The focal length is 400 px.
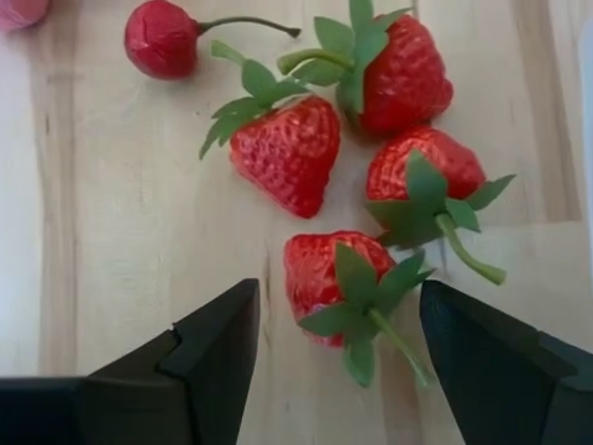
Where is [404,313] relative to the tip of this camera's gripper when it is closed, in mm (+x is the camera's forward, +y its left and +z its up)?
(12, -21, -8)

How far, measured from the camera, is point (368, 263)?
99 mm

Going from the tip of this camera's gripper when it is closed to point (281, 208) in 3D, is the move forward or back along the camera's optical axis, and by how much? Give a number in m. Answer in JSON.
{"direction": "forward", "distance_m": 0.020}

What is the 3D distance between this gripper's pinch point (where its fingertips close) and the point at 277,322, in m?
0.026

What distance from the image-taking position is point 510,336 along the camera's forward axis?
7.1cm

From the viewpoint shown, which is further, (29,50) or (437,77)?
(29,50)

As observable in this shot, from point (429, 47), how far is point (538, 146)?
50mm

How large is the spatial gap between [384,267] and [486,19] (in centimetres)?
9.6

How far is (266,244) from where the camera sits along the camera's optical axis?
0.420 feet

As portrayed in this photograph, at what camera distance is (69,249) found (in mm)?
133

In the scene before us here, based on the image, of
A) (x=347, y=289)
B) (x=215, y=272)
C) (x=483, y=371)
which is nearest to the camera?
(x=483, y=371)

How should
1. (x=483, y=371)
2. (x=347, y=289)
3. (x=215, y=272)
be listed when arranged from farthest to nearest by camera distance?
1. (x=215, y=272)
2. (x=347, y=289)
3. (x=483, y=371)

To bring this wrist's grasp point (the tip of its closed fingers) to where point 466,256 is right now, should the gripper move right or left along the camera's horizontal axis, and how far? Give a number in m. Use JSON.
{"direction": "right", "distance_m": 0.033}

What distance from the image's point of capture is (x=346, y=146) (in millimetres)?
131

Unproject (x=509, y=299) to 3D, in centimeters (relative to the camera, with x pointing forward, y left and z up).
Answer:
(12.0, -6.5, -2.4)

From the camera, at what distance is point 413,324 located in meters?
0.121

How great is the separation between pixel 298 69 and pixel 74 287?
9.8 centimetres

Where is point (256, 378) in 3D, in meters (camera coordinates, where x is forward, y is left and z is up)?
(0.122, 0.012, -0.048)

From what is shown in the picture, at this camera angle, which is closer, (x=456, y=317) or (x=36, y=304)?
(x=456, y=317)

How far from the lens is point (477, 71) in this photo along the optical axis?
132mm

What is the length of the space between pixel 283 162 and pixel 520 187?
0.253 feet

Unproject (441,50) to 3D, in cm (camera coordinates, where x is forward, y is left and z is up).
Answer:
(13.4, -4.9, 5.8)

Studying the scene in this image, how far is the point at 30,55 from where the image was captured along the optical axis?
0.475 feet

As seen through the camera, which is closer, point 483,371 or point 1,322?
point 483,371

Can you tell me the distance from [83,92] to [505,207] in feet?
0.483

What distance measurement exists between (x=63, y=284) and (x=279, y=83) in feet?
0.311

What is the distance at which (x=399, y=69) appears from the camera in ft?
0.356
